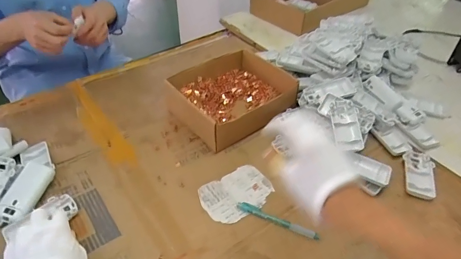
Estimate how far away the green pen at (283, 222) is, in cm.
49.5
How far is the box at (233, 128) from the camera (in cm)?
67.0
